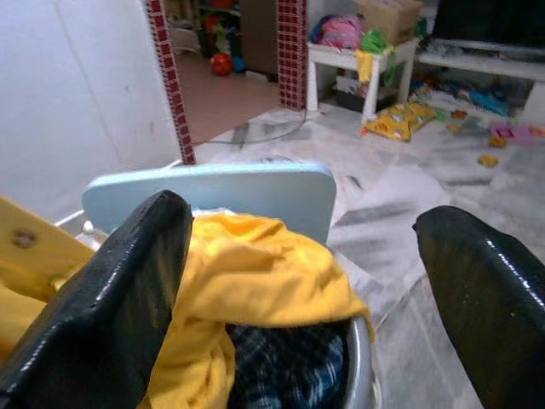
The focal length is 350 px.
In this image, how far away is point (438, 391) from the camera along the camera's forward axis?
846 mm

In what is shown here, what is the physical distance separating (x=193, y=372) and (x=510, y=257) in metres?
0.256

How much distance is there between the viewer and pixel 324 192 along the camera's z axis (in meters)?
0.487

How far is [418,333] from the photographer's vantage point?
96.1 centimetres

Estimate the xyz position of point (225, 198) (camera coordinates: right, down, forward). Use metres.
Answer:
(-0.067, -0.006, 0.485)

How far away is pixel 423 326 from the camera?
38.40 inches

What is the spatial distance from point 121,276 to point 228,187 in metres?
0.419

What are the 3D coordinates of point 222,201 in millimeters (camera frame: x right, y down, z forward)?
(-71, -1, 487)

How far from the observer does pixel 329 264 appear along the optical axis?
380 millimetres

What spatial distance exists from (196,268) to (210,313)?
40mm

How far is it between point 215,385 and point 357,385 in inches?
4.91

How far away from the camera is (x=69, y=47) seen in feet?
3.536

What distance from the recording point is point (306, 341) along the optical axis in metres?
0.364

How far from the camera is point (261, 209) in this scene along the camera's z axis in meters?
0.497

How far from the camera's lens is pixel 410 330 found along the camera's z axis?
38.13 inches

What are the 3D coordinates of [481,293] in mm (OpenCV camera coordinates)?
(45, 19, 74)

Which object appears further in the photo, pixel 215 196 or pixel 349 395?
pixel 215 196

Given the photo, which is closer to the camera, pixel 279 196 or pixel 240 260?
pixel 240 260

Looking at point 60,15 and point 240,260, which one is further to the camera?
point 60,15

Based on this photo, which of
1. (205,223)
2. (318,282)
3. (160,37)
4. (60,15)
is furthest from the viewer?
(160,37)

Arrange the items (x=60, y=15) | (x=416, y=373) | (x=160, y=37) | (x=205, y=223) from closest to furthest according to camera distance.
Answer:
(x=205, y=223) < (x=416, y=373) < (x=60, y=15) < (x=160, y=37)

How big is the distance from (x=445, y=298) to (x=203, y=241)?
0.872ft

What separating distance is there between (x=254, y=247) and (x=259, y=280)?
1.27 inches
